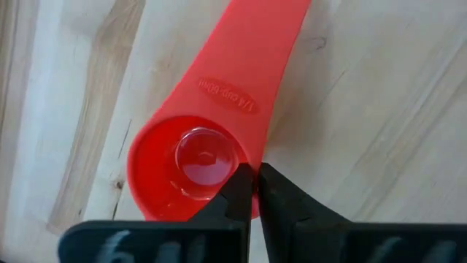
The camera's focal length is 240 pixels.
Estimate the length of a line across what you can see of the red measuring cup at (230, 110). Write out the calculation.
Actual size ≈ 4.3 cm
Opposite edges: (182, 77), (266, 136)
Size in the image = √((266 − 182)² + (136 − 77)²) = 103 px
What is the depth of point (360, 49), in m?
0.11
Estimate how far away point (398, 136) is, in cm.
11.8
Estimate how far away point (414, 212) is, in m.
0.13
